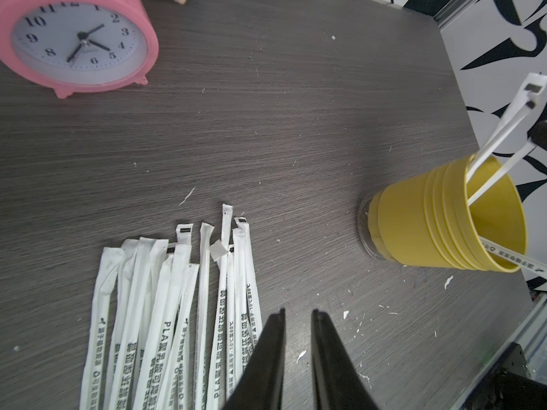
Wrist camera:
What about the yellow cup at (426,228), within 40 cm of the jaw tips? (Y/N)
Y.

The pink alarm clock closer than 17 cm to the fingertips? (Y/N)
N.

